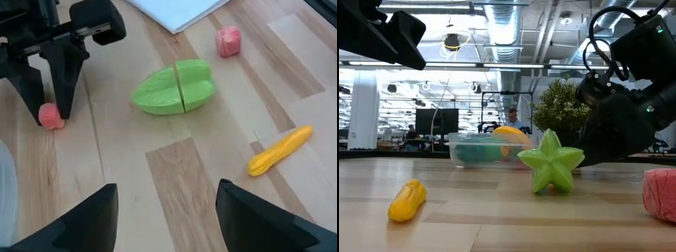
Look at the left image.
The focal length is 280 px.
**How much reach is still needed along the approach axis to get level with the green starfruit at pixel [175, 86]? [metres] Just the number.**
0.15

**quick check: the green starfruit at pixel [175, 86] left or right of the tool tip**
right

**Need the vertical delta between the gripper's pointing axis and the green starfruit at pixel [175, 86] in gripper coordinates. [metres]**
0.02 up

